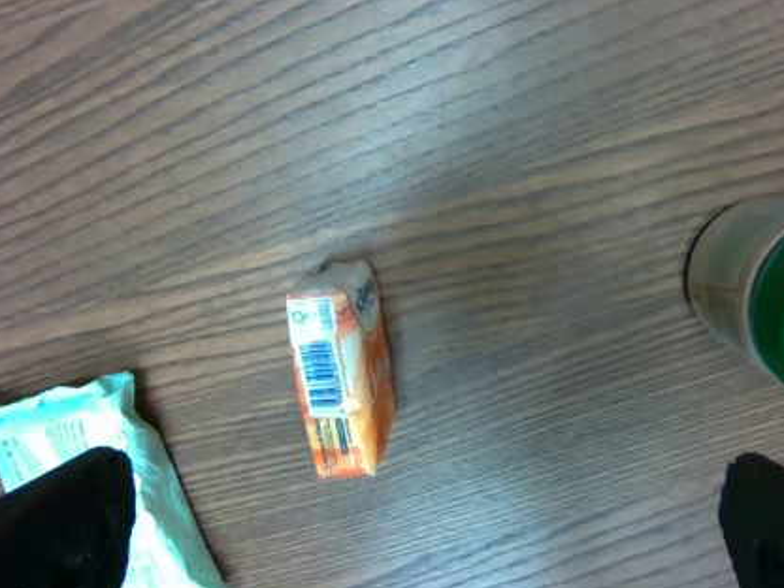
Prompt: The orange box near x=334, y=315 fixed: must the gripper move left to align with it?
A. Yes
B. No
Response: A.

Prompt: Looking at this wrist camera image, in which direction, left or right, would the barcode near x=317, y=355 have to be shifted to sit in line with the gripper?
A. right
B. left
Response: A.

